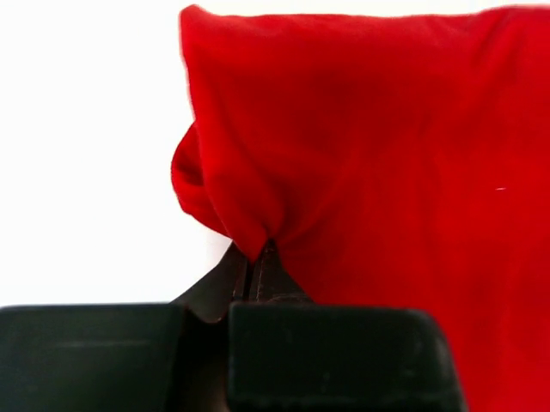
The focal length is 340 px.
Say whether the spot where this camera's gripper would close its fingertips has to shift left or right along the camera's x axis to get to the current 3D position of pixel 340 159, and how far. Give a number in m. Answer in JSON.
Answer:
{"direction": "right", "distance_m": 0.038}

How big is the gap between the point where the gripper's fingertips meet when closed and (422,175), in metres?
0.08

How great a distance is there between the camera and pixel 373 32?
13.9cm

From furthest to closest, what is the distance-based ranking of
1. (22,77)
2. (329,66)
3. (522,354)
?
(22,77) > (522,354) > (329,66)

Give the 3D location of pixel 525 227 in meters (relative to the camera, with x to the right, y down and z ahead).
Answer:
(0.119, 0.009, 0.155)

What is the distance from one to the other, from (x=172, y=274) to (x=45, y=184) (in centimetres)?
10.6

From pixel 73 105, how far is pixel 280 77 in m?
0.14

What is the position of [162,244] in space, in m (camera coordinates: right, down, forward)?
(-0.068, 0.022, 0.217)

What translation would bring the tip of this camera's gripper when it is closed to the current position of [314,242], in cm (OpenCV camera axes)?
(2.6, -0.2, 0.3)

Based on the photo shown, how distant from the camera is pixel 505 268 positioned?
16.0 centimetres

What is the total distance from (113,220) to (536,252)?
0.775 ft

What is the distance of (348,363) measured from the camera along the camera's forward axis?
0.103 ft

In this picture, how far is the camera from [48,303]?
0.866ft

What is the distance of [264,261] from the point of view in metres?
0.11

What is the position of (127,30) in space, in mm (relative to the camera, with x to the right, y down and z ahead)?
(-75, -95, 178)

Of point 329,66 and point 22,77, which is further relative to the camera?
point 22,77

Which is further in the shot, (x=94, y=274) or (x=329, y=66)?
(x=94, y=274)

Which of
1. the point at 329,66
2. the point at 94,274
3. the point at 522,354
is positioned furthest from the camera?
the point at 94,274

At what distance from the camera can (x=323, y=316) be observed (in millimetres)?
34

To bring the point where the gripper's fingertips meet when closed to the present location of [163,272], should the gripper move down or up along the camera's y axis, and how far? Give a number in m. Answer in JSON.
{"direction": "down", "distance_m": 0.025}

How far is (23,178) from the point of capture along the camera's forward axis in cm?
22.9

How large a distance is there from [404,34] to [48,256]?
0.27 meters

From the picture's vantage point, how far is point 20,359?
0.03 meters

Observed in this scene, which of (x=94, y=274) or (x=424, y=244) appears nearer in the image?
(x=424, y=244)

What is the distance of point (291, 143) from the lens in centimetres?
14.5

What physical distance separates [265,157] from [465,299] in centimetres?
12.1

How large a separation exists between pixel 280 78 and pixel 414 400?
0.430 feet
